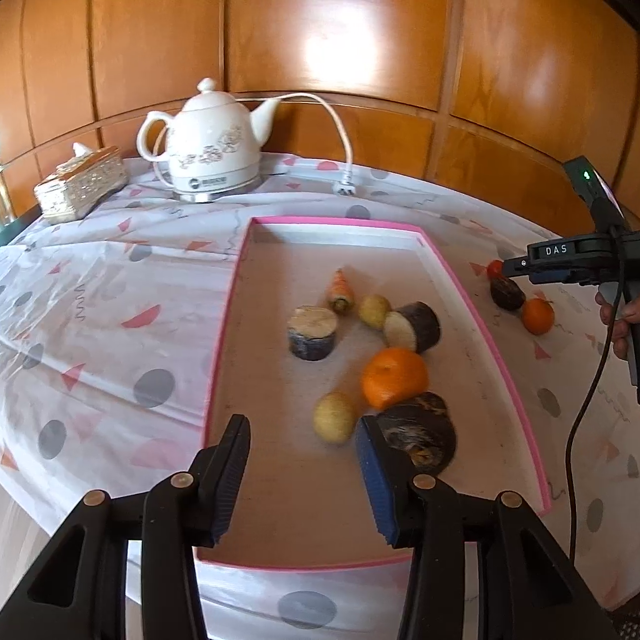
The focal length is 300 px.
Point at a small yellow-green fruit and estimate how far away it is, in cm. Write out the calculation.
Pixel: (335, 414)
Endpoints: (334, 391), (334, 444)
Span in the image = 444 - 391 = 53 px
Actual span ≈ 2.9 cm
Depth = focal length * actual span / span in the image = 300 * 2.9 / 53 = 16.4 cm
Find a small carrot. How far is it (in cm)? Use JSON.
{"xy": [340, 299], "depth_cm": 22.2}
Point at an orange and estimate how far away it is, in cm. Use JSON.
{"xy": [395, 376], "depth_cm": 16.0}
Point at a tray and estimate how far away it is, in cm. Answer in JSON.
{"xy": [302, 514], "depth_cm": 13.9}
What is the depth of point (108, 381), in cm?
18.9
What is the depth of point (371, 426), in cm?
10.4
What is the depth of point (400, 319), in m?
0.194
